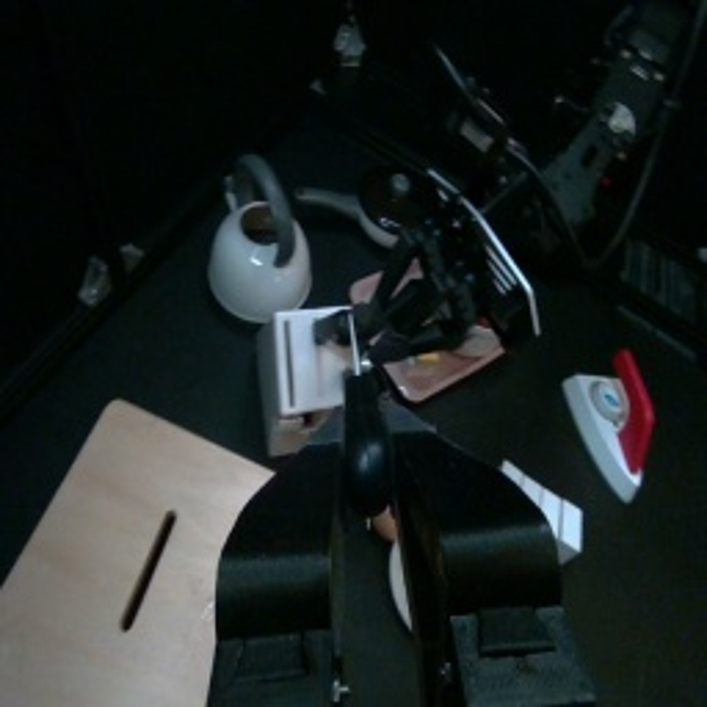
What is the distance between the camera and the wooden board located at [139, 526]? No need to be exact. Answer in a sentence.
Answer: From the viewpoint of this photo, the wooden board located at [139, 526] is 276 mm away.
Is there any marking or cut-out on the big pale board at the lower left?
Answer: Yes, it has a long, narrow dark slot and a light wood-like surface.
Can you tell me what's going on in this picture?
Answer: A black gripper holds something by its dark handle over a dark surface scattered with household items, including a kettle, a toy-like iron and a pale wooden board, with other robotic equipment behind.
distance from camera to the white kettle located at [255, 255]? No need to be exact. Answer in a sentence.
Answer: The image puts the white kettle located at [255, 255] at a depth of 479 mm.
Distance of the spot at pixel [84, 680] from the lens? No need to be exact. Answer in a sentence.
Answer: Along the camera's viewing axis, the spot at pixel [84, 680] is 237 mm out.
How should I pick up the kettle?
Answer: By its arched grey handle.
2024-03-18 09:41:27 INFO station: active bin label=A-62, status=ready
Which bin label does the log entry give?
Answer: The log entry gives the bin label A-62.
